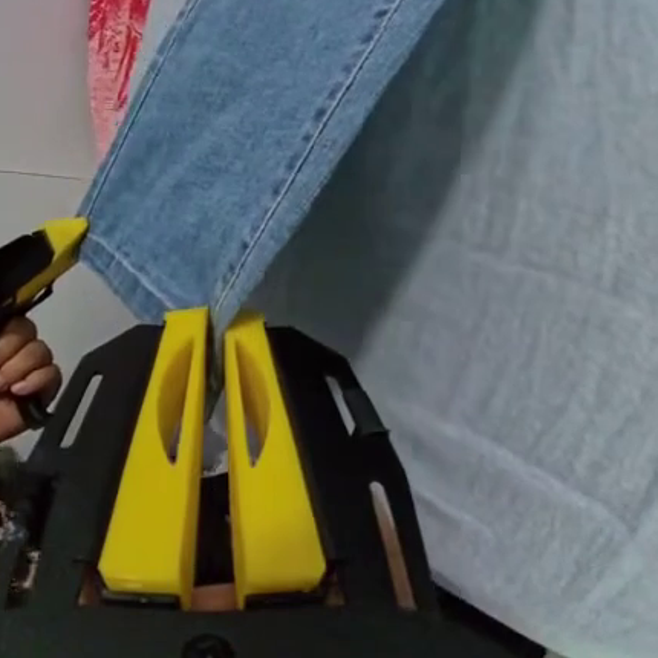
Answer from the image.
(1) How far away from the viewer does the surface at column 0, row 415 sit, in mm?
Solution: roughly 221 mm
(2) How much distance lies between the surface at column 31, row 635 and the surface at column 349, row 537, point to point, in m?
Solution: roughly 0.051 m
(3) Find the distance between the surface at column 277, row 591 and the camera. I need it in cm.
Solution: roughly 5.9 cm
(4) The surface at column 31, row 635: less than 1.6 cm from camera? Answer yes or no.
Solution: no
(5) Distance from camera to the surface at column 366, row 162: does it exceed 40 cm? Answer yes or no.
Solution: no
